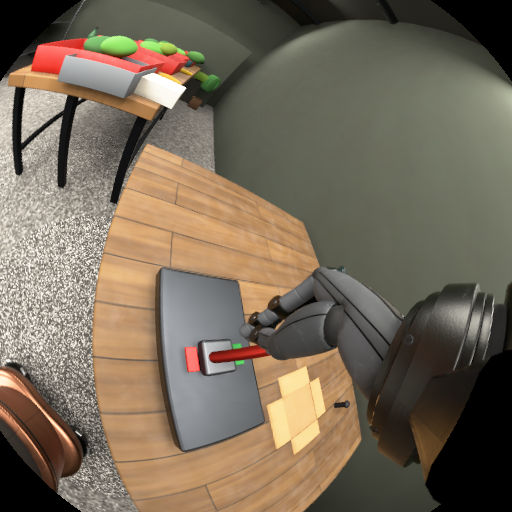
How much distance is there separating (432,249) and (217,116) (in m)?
4.025

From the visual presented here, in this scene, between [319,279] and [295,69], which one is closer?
[319,279]

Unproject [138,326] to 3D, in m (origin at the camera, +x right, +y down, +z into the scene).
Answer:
(-0.195, 0.117, 0.252)

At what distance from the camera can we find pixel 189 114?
2550 mm

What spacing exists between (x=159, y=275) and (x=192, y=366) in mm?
160

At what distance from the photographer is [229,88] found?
3.248m

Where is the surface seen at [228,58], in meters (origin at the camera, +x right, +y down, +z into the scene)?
(-0.556, -3.997, 2.221)

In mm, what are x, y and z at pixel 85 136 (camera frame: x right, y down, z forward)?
(-1603, -1124, 961)

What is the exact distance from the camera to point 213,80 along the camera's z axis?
2.340m

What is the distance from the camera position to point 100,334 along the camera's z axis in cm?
19.8

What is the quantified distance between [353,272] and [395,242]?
0.232m

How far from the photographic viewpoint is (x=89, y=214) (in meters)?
0.864

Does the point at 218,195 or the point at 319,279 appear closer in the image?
the point at 319,279

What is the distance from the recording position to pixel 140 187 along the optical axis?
1.233 feet

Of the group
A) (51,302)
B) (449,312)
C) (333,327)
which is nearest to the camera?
(449,312)

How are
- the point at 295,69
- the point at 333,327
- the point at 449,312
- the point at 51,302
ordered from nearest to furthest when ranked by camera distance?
1. the point at 449,312
2. the point at 333,327
3. the point at 51,302
4. the point at 295,69

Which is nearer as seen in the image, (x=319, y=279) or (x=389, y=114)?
(x=319, y=279)

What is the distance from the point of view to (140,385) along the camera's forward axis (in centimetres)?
20.2

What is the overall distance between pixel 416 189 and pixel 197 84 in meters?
4.080

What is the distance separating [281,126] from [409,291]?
5.105ft

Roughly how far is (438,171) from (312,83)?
1.463 meters

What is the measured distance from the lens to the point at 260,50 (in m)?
2.406

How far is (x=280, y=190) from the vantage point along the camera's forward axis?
120.1cm
